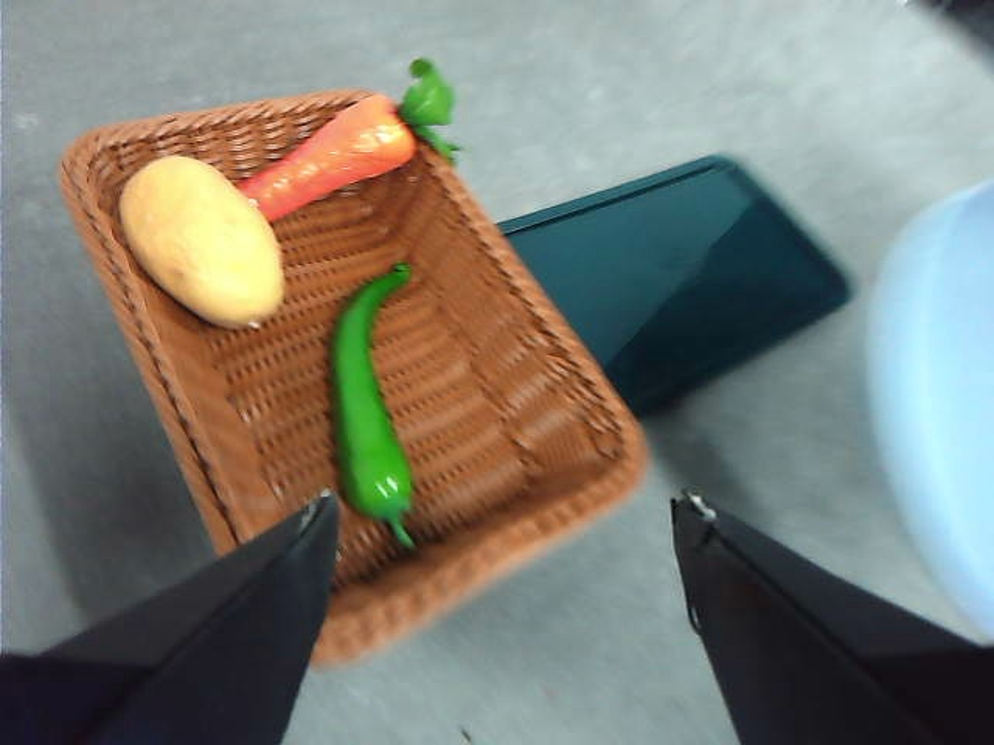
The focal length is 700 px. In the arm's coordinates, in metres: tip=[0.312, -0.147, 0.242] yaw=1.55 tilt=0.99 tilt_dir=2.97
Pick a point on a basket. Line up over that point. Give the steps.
Basket: pixel (513, 396)
Where the gripper would land: (395, 723)
Error right in the image ≈ 0.048 m
Error up in the image ≈ 0.160 m
Image right, in the arm's axes = (cos(yaw), sin(yaw)) = (cos(1.55), sin(1.55)) = (0.021, 1.000)
Image up, in the arm's axes = (-sin(yaw), cos(yaw)) = (-1.000, 0.021)
Move = error right × image right + error up × image up = 0.048 × (0.021, 1.000) + 0.160 × (-1.000, 0.021) = (-0.159, 0.051) m
Target = tip + move = (0.312, -0.147) + (-0.159, 0.051) = (0.153, -0.096) m
Distance to move = √((-0.159)² + 0.051²) = 0.167 m
Lined up before the move (within 0.02 m)? 0.167 ≥ 0.02, so no
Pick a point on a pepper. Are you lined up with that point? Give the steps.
Pepper: pixel (365, 407)
Where the gripper would land: (395, 723)
Error right in the image ≈ -0.031 m
Error up in the image ≈ 0.131 m
Image right, in the arm's axes = (cos(yaw), sin(yaw)) = (cos(1.55), sin(1.55)) = (0.021, 1.000)
Image up, in the arm's axes = (-sin(yaw), cos(yaw)) = (-1.000, 0.021)
Move = error right × image right + error up × image up = -0.031 × (0.021, 1.000) + 0.131 × (-1.000, 0.021) = (-0.132, -0.028) m
Target = tip + move = (0.312, -0.147) + (-0.132, -0.028) = (0.180, -0.175) m
Distance to move = √((-0.132)² + (-0.028)²) = 0.135 m
Lined up (within 0.02 m)? 0.135 ≥ 0.02, so no
